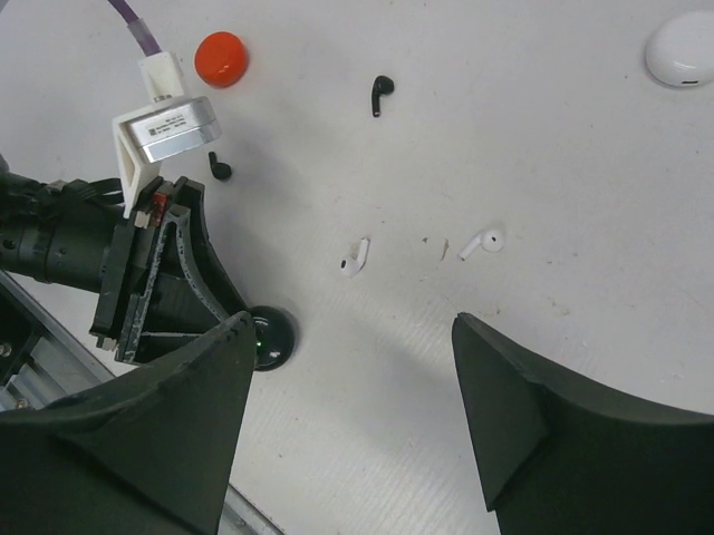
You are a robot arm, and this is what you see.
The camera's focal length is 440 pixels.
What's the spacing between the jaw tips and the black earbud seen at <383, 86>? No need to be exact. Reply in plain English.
Distance from the fingertips to the black earbud seen at <383, 86>: 26 centimetres.
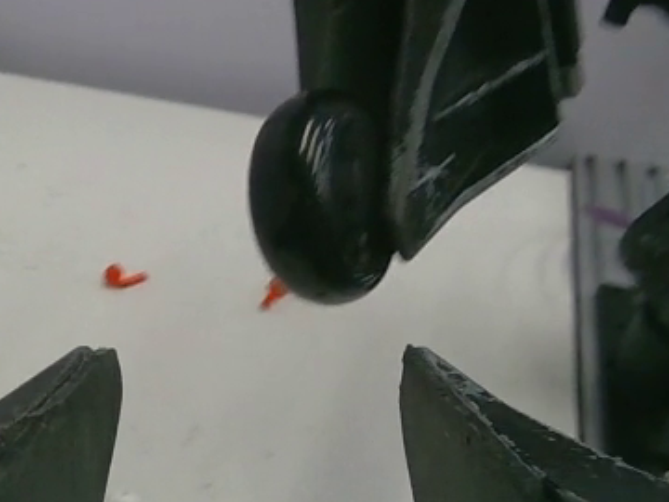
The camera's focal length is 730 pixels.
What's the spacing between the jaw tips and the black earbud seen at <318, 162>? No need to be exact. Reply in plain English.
Distance from the fingertips to the black earbud seen at <318, 162>: 4 centimetres.
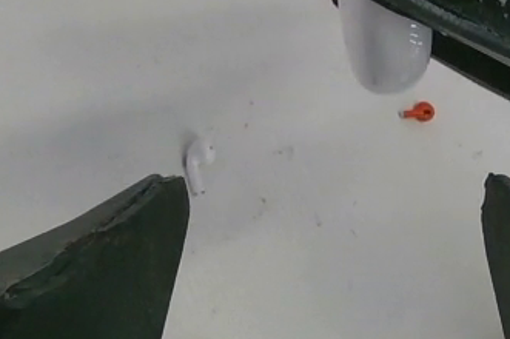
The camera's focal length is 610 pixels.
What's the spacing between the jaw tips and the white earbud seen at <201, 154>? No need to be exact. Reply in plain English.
Distance from the fingertips to the white earbud seen at <201, 154>: 21 centimetres.
